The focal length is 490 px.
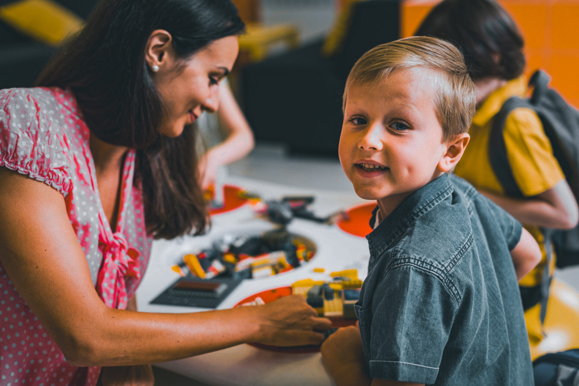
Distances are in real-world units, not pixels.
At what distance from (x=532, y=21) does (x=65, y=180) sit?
10.0 feet

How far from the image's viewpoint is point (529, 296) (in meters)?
1.19

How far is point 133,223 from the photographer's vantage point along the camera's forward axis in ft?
3.43

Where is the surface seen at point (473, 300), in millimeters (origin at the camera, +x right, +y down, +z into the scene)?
(239, 140, 630)

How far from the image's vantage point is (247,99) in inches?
175

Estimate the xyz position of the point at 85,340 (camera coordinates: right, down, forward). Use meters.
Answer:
(-0.31, 0.23, 0.74)

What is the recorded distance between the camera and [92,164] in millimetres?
903

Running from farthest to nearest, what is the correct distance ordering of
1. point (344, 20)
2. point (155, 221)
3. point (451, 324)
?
point (344, 20) > point (155, 221) > point (451, 324)

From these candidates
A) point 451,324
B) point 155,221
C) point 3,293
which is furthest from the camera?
point 155,221

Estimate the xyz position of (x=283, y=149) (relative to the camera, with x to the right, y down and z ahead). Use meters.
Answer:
(-0.06, -0.40, 4.51)

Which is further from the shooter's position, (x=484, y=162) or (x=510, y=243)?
(x=484, y=162)

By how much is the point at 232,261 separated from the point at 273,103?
10.4 feet

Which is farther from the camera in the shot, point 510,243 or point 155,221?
point 155,221

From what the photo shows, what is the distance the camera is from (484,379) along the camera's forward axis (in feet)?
2.28

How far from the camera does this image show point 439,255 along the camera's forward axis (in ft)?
2.01

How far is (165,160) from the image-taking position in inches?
45.3

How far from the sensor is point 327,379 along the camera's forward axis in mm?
802

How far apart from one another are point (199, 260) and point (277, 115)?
124 inches

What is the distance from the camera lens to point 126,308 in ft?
3.37

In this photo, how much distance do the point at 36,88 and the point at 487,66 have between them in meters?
1.01

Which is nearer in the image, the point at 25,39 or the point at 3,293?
the point at 3,293

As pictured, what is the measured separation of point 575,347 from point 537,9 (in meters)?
2.49

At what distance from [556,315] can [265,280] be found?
0.76 meters
